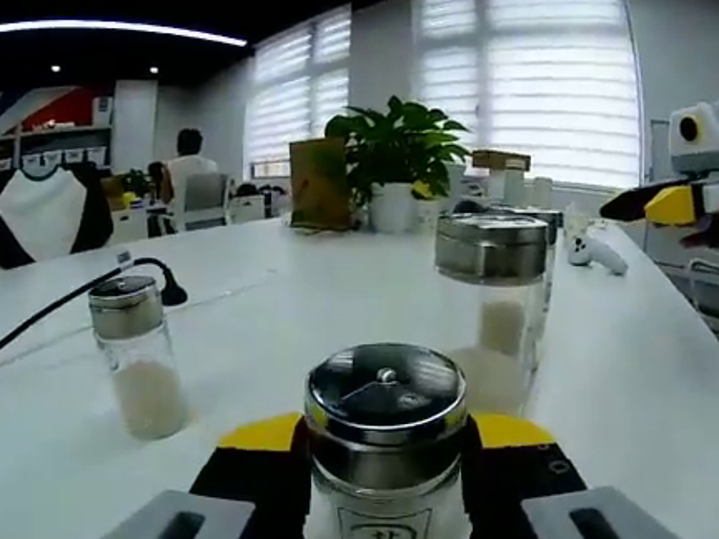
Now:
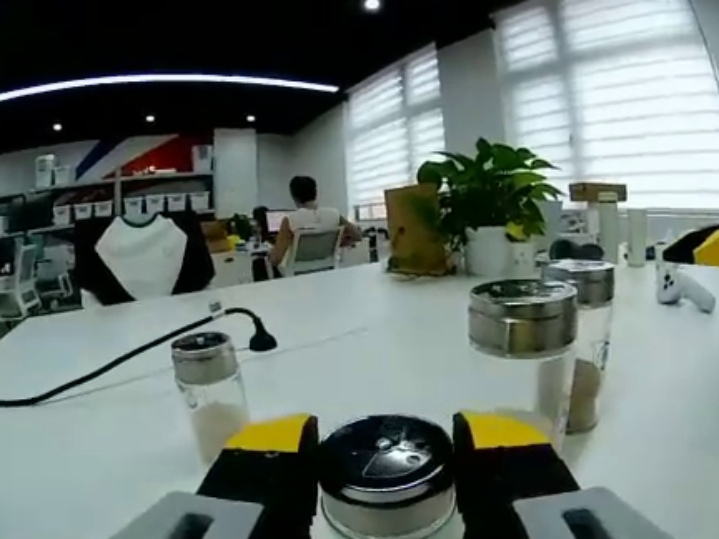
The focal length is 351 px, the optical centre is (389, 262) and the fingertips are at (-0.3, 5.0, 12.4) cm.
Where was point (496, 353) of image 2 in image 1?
[467, 278]
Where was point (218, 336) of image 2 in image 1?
[140, 279]
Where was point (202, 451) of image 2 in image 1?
[126, 419]
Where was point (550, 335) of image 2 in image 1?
[523, 261]
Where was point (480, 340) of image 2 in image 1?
[449, 265]
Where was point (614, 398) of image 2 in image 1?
[547, 347]
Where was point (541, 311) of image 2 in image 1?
[517, 237]
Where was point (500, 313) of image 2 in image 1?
[474, 236]
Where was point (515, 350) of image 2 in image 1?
[488, 275]
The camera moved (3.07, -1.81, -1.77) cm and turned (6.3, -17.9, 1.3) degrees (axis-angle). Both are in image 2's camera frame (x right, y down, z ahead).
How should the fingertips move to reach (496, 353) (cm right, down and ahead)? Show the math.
Match in image 1: (467, 278)
Lens distortion: small
Corrected for the turn = (467, 278) rotated by (-6.3, 17.9, -1.3) degrees = (598, 319)
Disparity in x = 598 - 496 = 102 px
Pixels from centre = 598 - 389 = 209 px
Depth = (focal length × move right - pixels from centre × move ahead) / disparity = (351 × 3.07 - 209 × (-1.77)) / 102 = (1077.57 - (-369.93)) / 102 = 1447.5 / 102 = 14.2 cm
Right of the camera ≈ 4.6 cm
Down from the camera ≈ 3.9 cm
From the fingertips = (right, down, depth) - fingertips = (4.6, 3.9, 14.2) - (-0.3, 5.0, 12.4) = (4.9, -1.1, 1.8) cm
Would closing now pinch that exact spot? no
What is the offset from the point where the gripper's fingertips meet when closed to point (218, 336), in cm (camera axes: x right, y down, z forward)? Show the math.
Match in image 1: (140, 279)
Lens distortion: too large to triangulate
Depth by eye ≈ 21.2 cm
Right of the camera ≈ -11.5 cm
Down from the camera ≈ 5.0 cm
From the fingertips = (right, down, depth) - fingertips = (-11.5, 5.0, 21.2) - (-0.3, 5.0, 12.4) = (-11.2, 0.0, 8.8) cm
Would closing now pinch that exact spot? no
